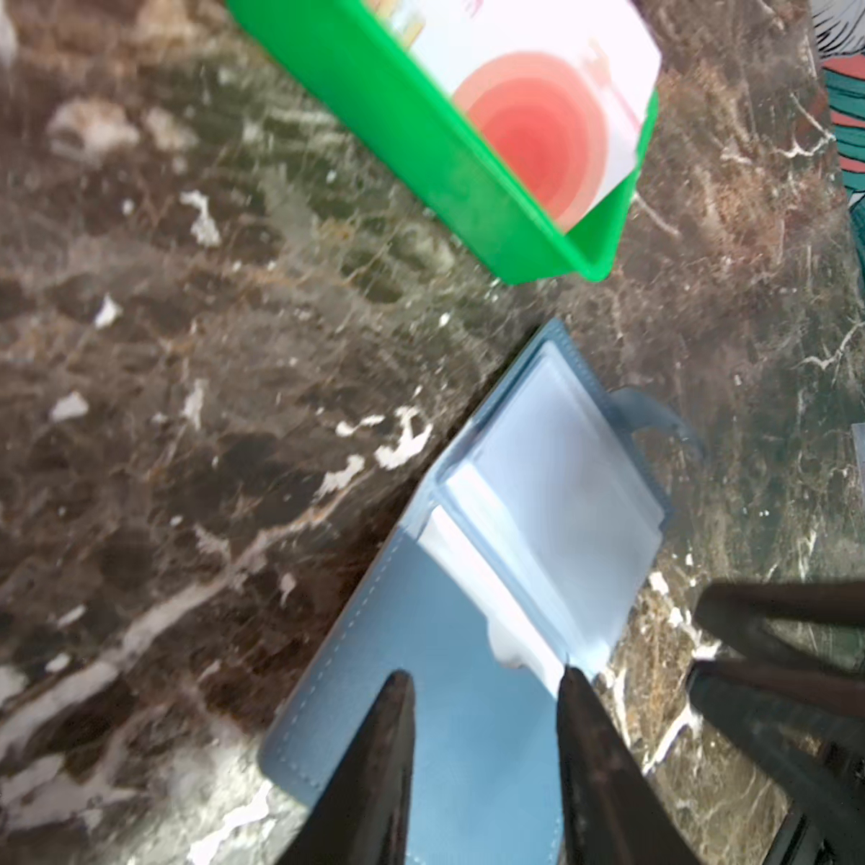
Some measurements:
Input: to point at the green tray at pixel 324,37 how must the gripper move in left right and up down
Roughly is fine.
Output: Roughly 38 mm left and 113 mm up.
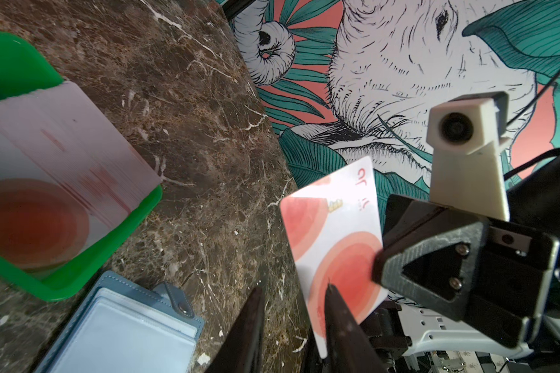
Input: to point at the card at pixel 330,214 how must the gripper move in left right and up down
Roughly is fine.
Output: Roughly 15 mm right and 33 mm up.
